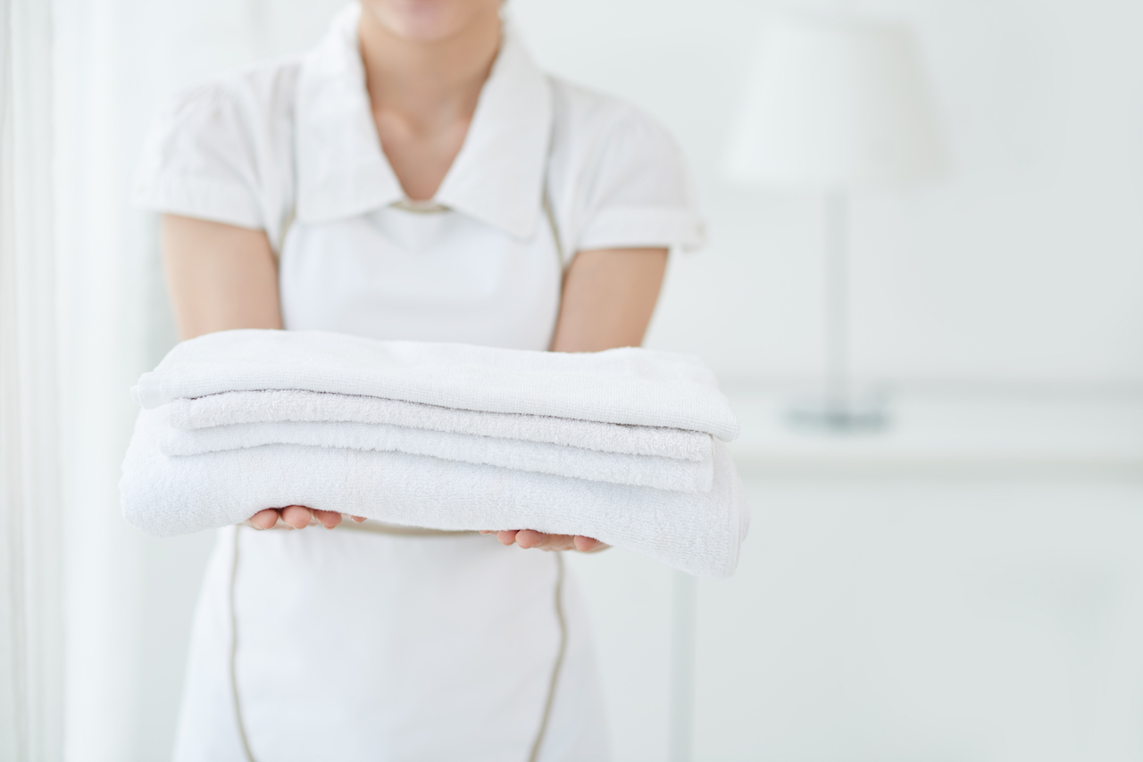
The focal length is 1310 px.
longest extent of the table lamp - 57 cm.
the table lamp width, estimated - 29 cm.
the short sleeve at (639, 191) distance from the lamp stand at (838, 342) - 96 cm.
distant one of the short sleeve at (639, 191), the lamp stand - The lamp stand.
